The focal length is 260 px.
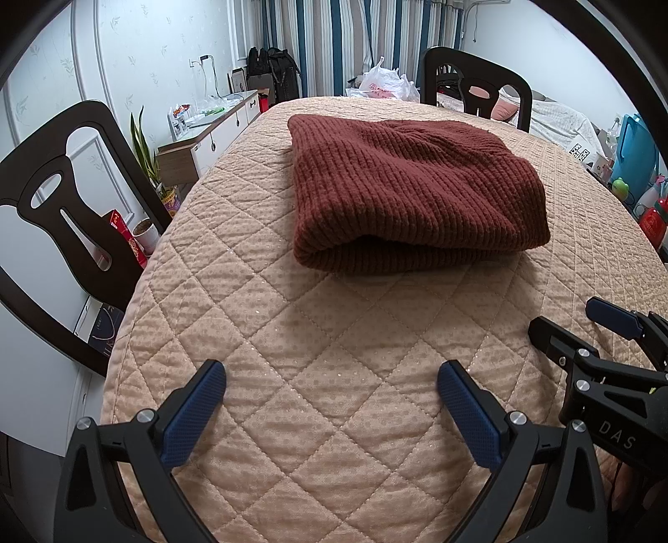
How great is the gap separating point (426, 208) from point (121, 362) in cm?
18.4

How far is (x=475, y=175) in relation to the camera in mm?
140

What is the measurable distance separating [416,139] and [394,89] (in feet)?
4.729

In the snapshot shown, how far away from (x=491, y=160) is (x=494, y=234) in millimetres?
63

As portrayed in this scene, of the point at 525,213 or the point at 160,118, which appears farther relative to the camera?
the point at 160,118

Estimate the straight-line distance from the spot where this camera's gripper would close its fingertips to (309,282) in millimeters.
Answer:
40

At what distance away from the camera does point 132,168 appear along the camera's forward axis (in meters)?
0.362

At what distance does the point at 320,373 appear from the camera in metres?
0.111

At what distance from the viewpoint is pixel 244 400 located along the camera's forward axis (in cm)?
10.2

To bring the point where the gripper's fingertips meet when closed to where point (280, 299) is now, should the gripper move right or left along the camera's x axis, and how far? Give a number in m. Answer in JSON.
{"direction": "left", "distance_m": 0.026}

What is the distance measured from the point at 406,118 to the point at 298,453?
0.467 metres

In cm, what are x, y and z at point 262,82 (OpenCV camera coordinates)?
(-91.6, -279.3, 259.6)

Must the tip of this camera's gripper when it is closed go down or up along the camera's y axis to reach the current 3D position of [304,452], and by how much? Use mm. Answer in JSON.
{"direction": "down", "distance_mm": 32}

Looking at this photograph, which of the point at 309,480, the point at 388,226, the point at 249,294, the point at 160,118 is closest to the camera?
the point at 309,480

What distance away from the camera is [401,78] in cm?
109.9

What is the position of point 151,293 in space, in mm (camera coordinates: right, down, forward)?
(-113, 4, 135)

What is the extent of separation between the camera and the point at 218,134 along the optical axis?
1491 mm

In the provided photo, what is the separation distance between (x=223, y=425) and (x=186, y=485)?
0.037m

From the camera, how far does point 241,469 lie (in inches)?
3.25

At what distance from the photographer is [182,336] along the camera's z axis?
4.68 inches

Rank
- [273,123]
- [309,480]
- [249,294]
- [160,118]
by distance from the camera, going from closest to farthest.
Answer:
[309,480]
[249,294]
[273,123]
[160,118]

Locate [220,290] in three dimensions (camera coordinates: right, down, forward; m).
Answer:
(-0.062, 0.001, 0.138)

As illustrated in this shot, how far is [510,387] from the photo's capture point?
0.101m

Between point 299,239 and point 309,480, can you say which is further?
point 299,239

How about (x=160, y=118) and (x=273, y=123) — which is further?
(x=160, y=118)

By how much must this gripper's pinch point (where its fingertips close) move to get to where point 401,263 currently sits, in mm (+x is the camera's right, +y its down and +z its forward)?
(40, -48, 7)

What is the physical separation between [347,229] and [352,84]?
4.188 meters
